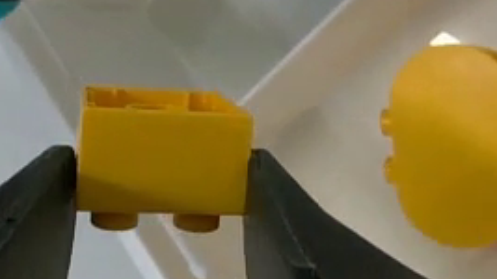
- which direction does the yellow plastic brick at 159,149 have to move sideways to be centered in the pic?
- right
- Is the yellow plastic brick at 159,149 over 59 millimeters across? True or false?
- false
